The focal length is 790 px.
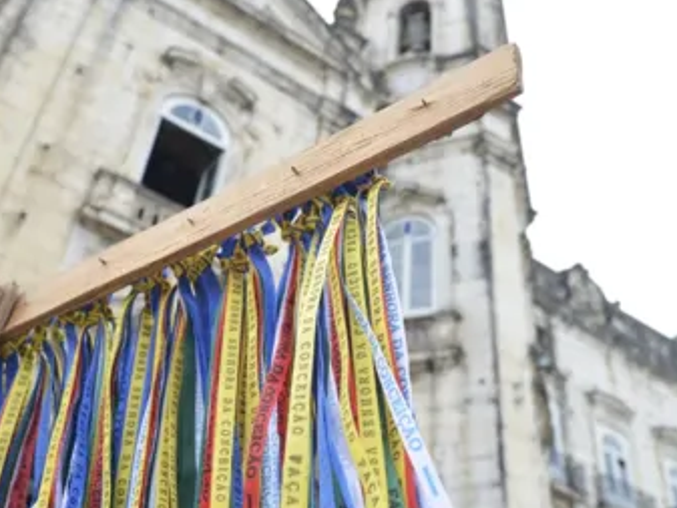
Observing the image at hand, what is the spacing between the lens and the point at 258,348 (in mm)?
2530

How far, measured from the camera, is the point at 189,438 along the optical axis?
2.61 meters

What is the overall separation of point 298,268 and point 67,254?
7.87 metres

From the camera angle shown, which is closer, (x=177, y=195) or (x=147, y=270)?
(x=147, y=270)

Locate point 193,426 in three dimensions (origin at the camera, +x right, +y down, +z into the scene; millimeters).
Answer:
(-492, 589, 2629)

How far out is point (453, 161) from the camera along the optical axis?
586 inches

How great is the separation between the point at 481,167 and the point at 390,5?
22.8ft

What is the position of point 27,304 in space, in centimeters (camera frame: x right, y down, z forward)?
(-114, 19, 285)

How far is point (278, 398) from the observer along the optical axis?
2.31 m

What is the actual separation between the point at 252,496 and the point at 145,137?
10.1m

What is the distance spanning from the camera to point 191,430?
2627 mm

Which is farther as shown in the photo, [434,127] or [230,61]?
[230,61]

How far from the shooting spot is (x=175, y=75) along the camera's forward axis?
12663mm

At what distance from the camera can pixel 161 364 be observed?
2.69m

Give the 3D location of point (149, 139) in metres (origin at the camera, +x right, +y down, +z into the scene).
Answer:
(-2.77, -1.65, 11.70)

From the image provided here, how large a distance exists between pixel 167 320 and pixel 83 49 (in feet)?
33.3

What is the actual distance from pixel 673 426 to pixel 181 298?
22210 mm

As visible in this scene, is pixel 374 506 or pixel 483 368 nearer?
pixel 374 506

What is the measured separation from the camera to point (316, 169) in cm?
252

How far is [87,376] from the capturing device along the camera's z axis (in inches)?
112

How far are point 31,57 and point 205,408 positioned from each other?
10008 millimetres

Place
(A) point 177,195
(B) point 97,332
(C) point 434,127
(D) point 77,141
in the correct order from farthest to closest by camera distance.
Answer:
(A) point 177,195, (D) point 77,141, (B) point 97,332, (C) point 434,127

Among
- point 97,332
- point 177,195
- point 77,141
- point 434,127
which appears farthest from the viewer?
point 177,195
